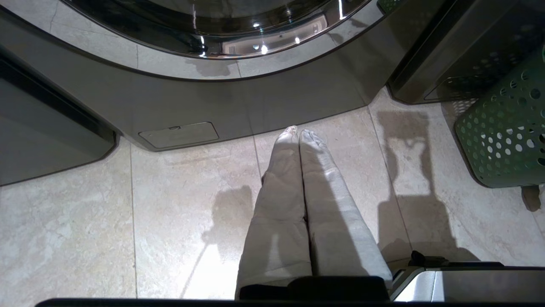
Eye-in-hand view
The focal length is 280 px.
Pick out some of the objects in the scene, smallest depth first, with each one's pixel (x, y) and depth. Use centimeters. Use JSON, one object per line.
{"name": "gray washing machine", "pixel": [262, 67], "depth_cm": 45.3}
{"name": "gray washing machine", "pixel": [44, 132], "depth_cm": 54.7}
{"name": "gray washing machine", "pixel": [474, 44], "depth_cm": 54.9}
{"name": "green plastic laundry basket", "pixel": [501, 137], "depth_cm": 60.1}

